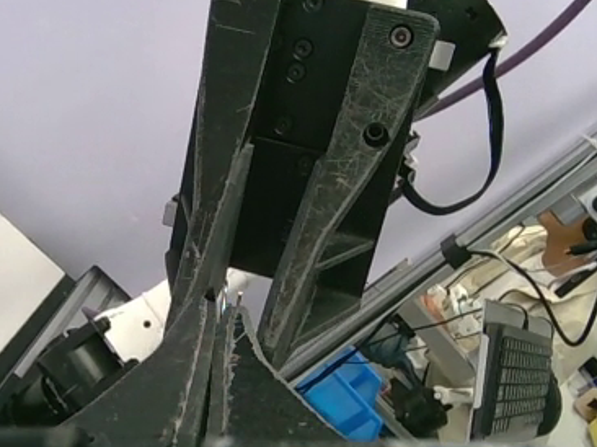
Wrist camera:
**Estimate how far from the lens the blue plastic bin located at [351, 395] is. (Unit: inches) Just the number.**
44.5

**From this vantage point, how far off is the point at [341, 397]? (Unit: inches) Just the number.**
44.7

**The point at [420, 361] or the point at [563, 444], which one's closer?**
point at [420, 361]

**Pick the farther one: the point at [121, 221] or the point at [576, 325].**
point at [121, 221]

